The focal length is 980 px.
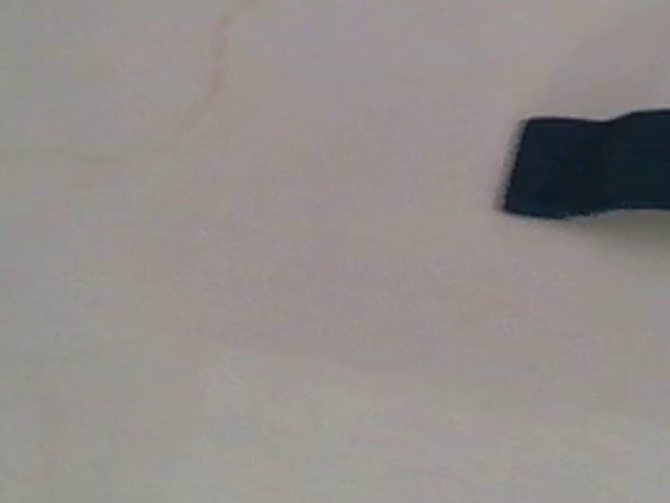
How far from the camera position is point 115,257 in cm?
24.2

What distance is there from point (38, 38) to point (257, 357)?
0.366ft

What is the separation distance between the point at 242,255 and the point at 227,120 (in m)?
0.038

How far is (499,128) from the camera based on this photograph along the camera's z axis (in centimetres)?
24.1

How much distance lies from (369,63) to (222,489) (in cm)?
11.2

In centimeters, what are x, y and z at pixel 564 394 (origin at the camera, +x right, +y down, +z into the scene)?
(5.1, 3.2, 21.5)

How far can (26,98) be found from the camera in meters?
0.263

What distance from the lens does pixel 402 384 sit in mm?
221

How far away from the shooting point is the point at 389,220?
236mm

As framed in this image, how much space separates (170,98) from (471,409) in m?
0.112

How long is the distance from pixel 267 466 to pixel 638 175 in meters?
0.104

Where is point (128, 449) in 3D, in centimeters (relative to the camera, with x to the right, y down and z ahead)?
(-4.6, 4.4, 22.3)

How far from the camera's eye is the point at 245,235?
0.785 feet

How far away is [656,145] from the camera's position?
214 millimetres

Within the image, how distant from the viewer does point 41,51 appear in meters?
0.268

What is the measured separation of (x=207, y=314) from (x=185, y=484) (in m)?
0.039

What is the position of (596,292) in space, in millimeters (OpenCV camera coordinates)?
(60, 9, 223)

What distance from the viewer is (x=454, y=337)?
22.3cm
